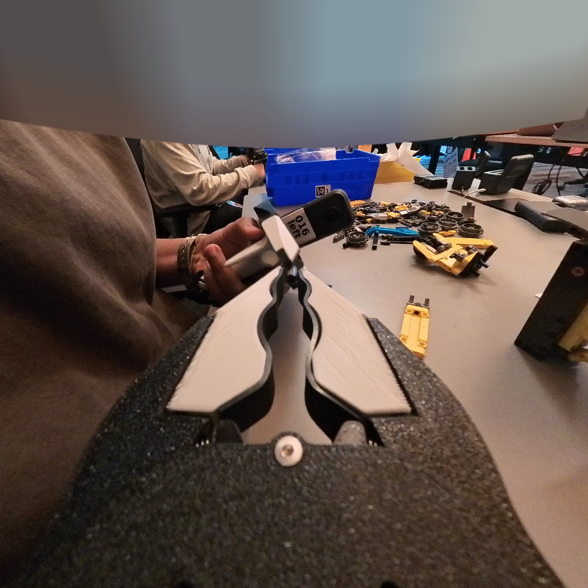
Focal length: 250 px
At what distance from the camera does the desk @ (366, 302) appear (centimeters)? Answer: 30.4 centimeters
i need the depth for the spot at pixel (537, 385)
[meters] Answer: 0.203 meters
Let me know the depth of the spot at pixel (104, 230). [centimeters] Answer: 18.3 centimeters
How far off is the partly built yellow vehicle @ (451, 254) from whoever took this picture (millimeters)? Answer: 336 millimeters
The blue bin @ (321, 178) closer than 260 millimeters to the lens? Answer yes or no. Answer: no
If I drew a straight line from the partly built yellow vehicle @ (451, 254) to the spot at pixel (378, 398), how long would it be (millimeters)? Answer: 341 millimeters
